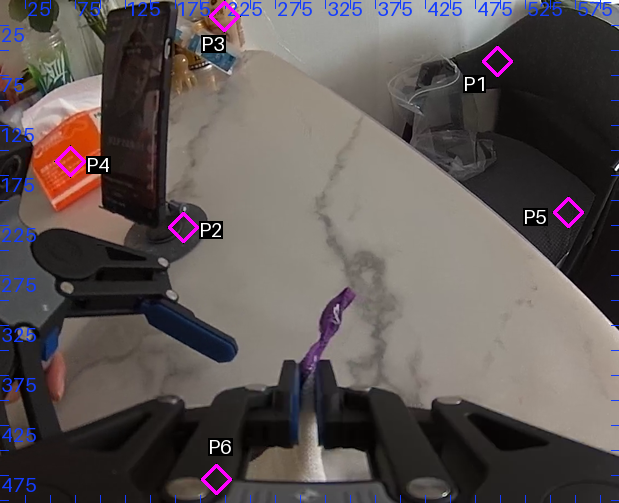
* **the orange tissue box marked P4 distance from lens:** 394 millimeters
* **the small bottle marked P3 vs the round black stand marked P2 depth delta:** 237 millimeters
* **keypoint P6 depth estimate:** 54 millimeters
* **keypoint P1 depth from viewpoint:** 819 millimeters
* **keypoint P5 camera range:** 774 millimeters
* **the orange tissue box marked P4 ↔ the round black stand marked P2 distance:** 174 millimeters
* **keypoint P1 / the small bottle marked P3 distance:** 626 millimeters
